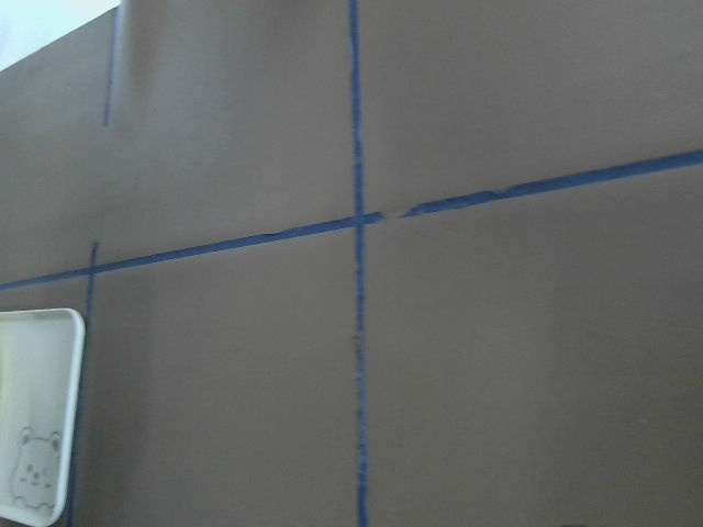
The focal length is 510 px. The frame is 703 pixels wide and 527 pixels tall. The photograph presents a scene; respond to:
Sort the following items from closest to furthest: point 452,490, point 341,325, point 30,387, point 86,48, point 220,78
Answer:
point 452,490, point 341,325, point 220,78, point 30,387, point 86,48

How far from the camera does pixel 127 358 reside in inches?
23.39

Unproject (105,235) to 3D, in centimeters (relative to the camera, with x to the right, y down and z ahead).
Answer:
(-31.7, -3.4, 65.2)

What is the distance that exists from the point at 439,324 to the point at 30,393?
0.582 m

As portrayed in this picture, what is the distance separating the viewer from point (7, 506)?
66.5 centimetres

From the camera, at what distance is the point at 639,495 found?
1.067 feet

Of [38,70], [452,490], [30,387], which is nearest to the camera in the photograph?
[452,490]

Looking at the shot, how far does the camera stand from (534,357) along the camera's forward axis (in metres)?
0.373

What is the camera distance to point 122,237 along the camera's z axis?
0.634 meters

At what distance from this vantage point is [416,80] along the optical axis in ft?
1.512

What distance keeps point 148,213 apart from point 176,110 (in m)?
0.131

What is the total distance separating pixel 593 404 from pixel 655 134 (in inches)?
7.64

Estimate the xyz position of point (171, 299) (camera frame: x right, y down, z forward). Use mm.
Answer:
(-204, 42, 573)

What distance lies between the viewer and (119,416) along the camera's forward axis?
1.924 ft

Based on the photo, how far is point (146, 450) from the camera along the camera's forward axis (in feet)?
1.825

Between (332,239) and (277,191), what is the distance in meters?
0.089

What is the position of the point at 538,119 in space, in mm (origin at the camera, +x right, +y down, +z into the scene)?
(147, -113, 401)

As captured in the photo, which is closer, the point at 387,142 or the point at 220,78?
the point at 387,142

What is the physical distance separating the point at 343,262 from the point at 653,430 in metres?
0.269

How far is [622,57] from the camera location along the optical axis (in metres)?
0.379

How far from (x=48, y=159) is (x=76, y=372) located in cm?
32.7

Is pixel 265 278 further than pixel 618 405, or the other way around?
pixel 265 278

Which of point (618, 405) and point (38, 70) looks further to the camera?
point (38, 70)
